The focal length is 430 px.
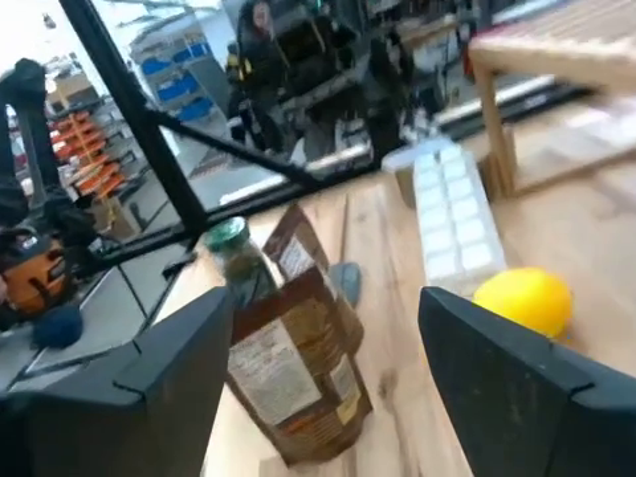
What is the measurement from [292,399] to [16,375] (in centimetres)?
266.9

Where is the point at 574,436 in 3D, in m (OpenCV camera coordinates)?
(0.035, 0.027, 0.060)

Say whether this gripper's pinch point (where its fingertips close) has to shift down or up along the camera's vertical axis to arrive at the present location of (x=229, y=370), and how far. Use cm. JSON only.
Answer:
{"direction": "down", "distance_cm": 5.6}

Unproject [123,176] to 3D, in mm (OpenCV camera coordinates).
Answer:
(-1930, -612, 4127)

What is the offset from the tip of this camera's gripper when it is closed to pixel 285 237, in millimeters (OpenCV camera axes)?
(-28, -19, 216)

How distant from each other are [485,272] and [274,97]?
10.08 inches

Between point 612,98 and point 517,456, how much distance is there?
2.257ft

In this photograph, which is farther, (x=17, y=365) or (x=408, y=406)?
(x=17, y=365)

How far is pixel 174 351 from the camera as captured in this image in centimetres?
6.8

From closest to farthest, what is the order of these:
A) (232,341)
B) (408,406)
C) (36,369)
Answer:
(232,341), (408,406), (36,369)

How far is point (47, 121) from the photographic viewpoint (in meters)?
0.76

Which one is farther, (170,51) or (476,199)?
(170,51)

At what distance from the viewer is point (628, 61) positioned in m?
0.22

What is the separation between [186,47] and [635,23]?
3.77 meters

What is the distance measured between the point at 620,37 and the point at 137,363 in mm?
304

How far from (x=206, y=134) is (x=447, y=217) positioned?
0.43 meters

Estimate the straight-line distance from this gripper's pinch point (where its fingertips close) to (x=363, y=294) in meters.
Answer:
0.32

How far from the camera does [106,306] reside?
8.599 feet

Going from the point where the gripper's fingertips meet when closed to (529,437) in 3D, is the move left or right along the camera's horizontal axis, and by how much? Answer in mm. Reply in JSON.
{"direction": "right", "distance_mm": 30}

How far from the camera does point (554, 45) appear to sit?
0.29 metres

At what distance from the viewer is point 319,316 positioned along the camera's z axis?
0.826ft

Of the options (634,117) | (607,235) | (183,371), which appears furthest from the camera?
(634,117)

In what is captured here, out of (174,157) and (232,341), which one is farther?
(174,157)

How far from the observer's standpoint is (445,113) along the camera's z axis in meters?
0.79

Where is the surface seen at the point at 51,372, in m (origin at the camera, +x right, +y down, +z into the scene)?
(-1.392, 0.701, 2.133)

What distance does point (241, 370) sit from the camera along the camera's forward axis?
24.0cm

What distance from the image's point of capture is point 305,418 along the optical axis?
26.4 centimetres
